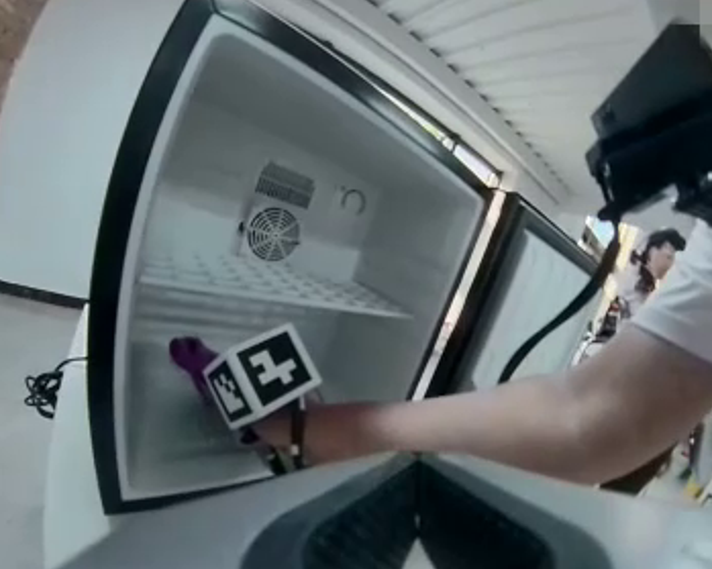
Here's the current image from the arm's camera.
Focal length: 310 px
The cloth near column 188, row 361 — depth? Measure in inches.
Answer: 14.2
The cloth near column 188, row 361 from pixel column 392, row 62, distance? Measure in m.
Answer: 2.866
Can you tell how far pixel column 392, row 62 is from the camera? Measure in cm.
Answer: 234.9
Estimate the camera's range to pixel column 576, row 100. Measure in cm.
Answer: 196.8
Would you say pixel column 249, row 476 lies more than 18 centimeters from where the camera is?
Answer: yes
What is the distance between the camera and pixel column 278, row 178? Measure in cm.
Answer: 41.6
